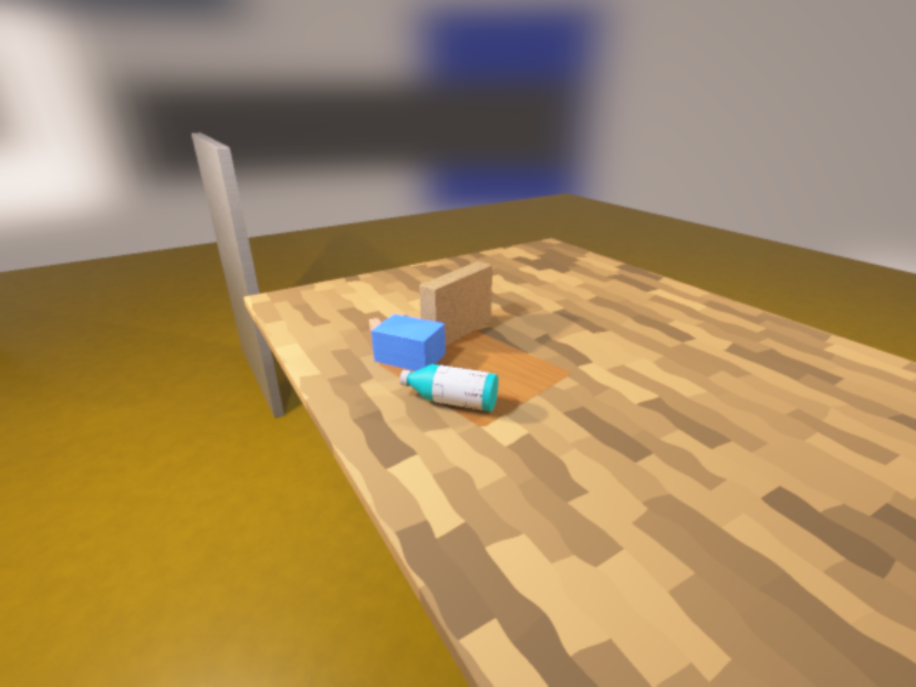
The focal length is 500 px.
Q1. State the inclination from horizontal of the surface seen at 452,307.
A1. 90°

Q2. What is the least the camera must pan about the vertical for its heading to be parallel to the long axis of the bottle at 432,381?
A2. 72°

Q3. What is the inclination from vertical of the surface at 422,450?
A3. 90°

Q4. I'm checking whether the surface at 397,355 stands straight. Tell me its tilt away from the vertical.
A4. 0°

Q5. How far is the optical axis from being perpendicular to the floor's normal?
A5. 27°

